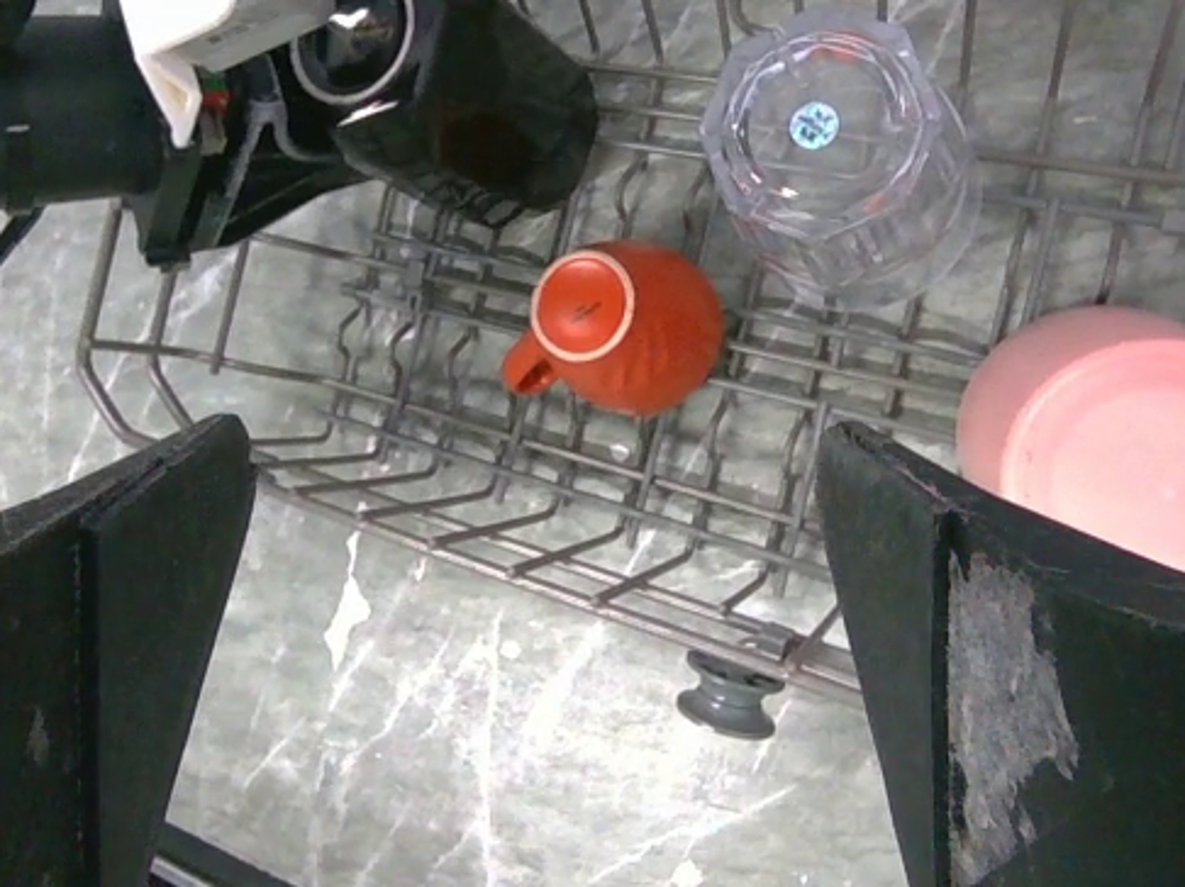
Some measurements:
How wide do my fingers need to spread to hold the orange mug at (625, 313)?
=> 70 mm
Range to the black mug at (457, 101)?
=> 305 mm
